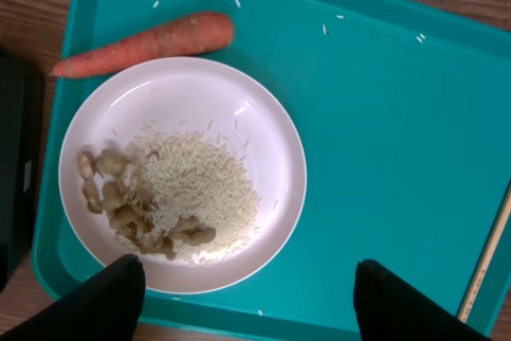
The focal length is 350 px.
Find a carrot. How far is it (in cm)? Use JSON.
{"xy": [149, 45], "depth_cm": 23.3}
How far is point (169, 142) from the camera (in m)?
0.26
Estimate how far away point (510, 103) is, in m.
0.29
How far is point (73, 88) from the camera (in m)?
0.25
